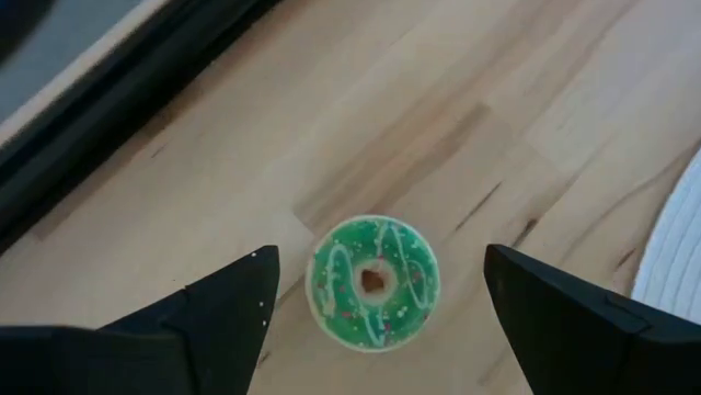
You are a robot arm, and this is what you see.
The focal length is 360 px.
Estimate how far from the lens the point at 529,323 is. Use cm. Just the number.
8.4

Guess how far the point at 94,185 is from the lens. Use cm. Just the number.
15.4

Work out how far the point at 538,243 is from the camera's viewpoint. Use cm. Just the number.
14.3

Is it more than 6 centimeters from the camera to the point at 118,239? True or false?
True

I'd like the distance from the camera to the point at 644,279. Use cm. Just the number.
13.8

